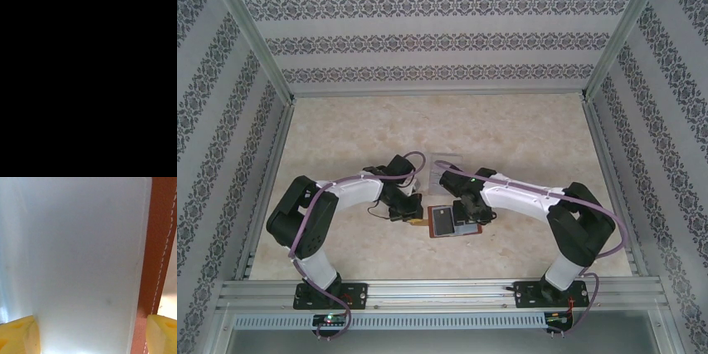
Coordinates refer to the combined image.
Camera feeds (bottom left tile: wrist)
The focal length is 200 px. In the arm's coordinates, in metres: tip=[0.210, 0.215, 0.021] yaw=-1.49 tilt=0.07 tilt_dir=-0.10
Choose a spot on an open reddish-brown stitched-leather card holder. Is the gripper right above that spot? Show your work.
Open reddish-brown stitched-leather card holder: at (166, 241)
Going straight down, the gripper lands at: (95, 322)
Offset right in the image ~ 0.029 m
Offset up in the image ~ 0.040 m
Image right, in the arm's axes = (cos(yaw), sin(yaw)) = (cos(-1.49), sin(-1.49)) = (0.081, -0.997)
Image up, in the arm's axes = (-sin(yaw), cos(yaw)) = (0.997, 0.081)
Move = offset right * image right + offset up * image up = 0.029 * (0.081, -0.997) + 0.040 * (0.997, 0.081) = (0.042, -0.026) m
New position = tip + move = (0.210, 0.215) + (0.042, -0.026) = (0.252, 0.189) m
Distance to move = sqrt(0.042**2 + (-0.026)**2) = 0.049 m
Lined up (within 0.02 m)? 0.049 >= 0.02, so no
